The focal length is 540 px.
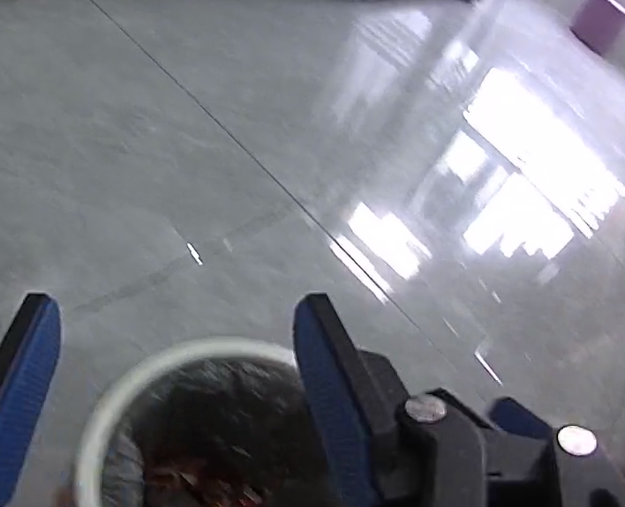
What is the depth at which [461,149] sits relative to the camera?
4.554 ft

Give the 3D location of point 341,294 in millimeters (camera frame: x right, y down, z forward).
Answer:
(49, 69, 899)

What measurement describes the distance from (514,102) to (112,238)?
1525mm

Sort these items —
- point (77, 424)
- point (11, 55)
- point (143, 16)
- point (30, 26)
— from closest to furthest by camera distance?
point (77, 424), point (11, 55), point (30, 26), point (143, 16)

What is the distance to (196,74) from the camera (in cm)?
110.1

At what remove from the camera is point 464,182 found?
129.1cm

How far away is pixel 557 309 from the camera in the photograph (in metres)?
1.15

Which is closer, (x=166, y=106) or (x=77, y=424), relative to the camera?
(x=77, y=424)

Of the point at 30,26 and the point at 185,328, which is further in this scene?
the point at 30,26

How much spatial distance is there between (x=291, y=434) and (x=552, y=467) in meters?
0.40

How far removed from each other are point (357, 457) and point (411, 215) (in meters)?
1.05

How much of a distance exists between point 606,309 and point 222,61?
3.752 ft

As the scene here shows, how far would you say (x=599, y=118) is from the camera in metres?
2.20

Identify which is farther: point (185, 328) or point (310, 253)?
point (310, 253)

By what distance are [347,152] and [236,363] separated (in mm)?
797

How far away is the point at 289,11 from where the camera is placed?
148.6cm

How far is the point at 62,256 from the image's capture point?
707mm

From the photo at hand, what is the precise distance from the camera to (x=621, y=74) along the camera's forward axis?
3.18 meters

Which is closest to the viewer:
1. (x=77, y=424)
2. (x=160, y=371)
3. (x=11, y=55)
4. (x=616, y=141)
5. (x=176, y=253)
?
(x=160, y=371)

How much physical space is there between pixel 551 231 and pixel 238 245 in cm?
90.1

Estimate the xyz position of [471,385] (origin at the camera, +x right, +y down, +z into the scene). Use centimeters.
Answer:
(28.6, 23.5, 90.8)

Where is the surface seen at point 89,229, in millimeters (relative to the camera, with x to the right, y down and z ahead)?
(-328, -31, 754)

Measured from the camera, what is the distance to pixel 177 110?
1.00m
